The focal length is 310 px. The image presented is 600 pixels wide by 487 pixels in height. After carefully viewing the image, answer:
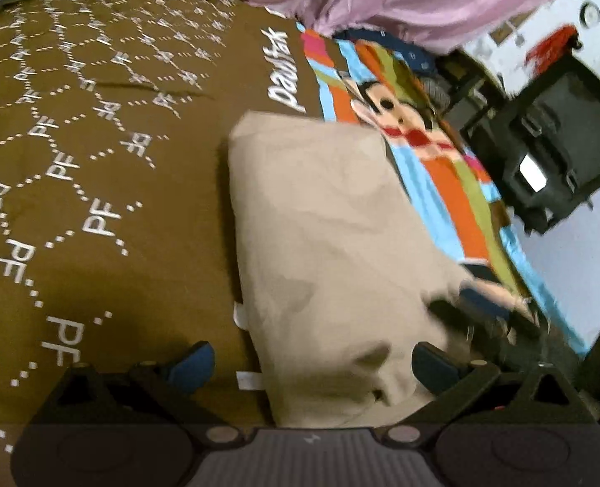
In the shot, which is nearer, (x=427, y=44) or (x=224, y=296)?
(x=224, y=296)

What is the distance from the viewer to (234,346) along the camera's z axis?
197 millimetres

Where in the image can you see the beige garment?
[331, 239]

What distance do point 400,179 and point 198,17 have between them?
1.826 feet

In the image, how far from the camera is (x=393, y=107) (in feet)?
2.363

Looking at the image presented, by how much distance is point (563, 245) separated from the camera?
5.008ft

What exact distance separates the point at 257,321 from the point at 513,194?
3.372 ft

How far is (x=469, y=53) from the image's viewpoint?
1064mm

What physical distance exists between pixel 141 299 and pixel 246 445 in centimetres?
16.0

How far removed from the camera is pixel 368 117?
2.047 feet

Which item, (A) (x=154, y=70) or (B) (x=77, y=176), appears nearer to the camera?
(B) (x=77, y=176)

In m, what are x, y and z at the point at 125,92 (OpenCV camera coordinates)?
(-0.207, -0.182, 0.293)

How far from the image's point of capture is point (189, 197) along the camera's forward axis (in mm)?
254

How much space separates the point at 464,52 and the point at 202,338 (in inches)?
60.30

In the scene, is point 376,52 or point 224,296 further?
point 376,52

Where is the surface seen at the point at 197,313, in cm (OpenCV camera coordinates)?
(-7.0, 4.6, 19.8)

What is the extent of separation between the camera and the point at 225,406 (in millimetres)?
169

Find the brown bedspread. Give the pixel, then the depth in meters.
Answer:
[101, 147], 0.235 meters

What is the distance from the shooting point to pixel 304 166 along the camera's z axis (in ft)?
0.763
